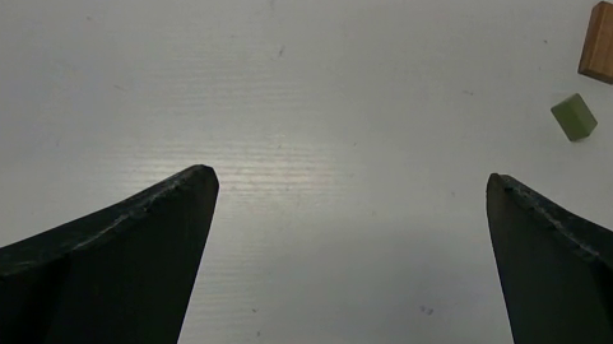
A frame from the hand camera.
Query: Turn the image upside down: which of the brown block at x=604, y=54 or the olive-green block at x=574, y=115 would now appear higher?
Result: The olive-green block
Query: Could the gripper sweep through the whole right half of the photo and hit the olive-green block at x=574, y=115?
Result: Yes
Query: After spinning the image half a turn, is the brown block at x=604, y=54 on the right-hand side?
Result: No
